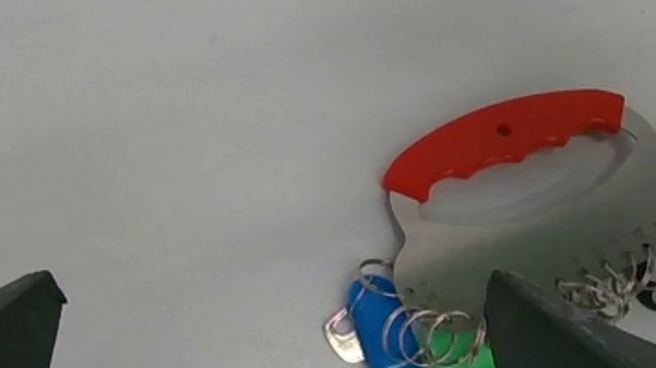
**Tell me the along-axis distance from the gripper's tips to the blue tag. Roughly is fine. Answer in a sentence.**
Looking down the gripper's axis, the fingertips are behind the blue tag by 6 centimeters.

**Give the lateral move that would center the gripper on the blue tag. Roughly is fine. Answer in a sentence.**
The left-right offset of the blue tag with respect to the end effector is 4 centimeters right.

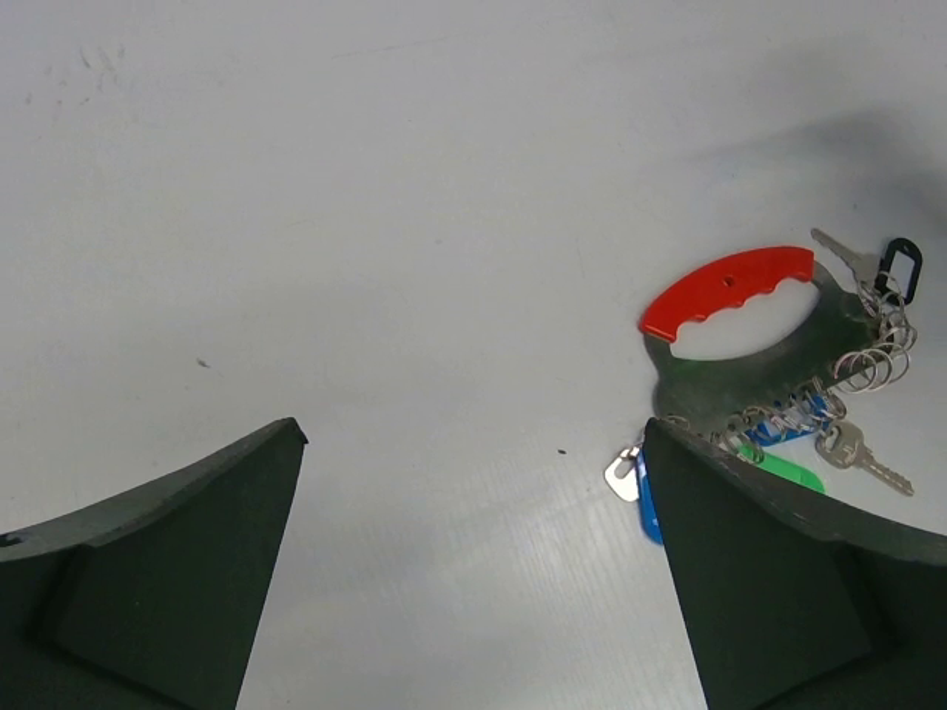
**Tell me the along-axis distance from the gripper's tips to the small black clip. Roughly is fine. Answer in a sentence.**
Looking down the gripper's axis, the fingertips are behind the small black clip by 19 centimeters.

**Give the lateral move that would center the gripper on the small black clip. Roughly is fine. Answer in a sentence.**
The left-right offset of the small black clip with respect to the end effector is 25 centimeters right.

